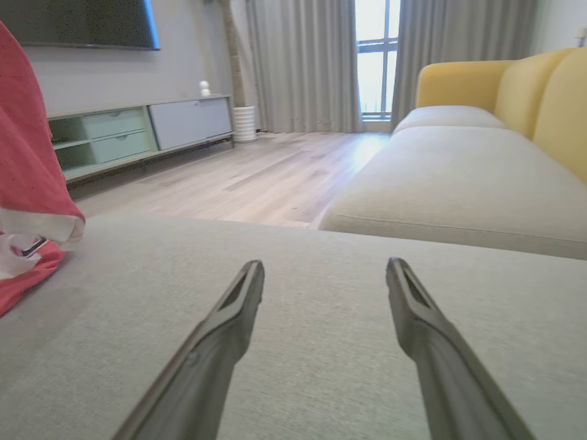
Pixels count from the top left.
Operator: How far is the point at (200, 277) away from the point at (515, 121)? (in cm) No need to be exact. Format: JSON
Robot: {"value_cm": 177}
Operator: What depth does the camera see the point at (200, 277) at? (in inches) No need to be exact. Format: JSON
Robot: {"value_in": 13}
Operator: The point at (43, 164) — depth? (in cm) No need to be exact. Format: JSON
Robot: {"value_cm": 31}
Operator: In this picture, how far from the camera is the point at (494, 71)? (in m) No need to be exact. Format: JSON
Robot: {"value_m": 2.14}
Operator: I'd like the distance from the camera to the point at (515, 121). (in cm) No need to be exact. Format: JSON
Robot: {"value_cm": 147}
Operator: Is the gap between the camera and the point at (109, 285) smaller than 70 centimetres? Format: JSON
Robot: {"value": true}
